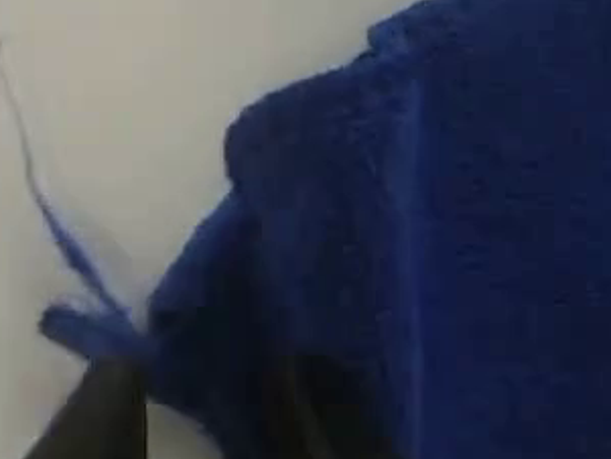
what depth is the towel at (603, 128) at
15.2 centimeters
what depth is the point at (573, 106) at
15.1 centimeters
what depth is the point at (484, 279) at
14.8 centimeters
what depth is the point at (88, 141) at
15.7 centimeters
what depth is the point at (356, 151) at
14.7 centimeters
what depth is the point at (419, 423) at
14.5 centimeters
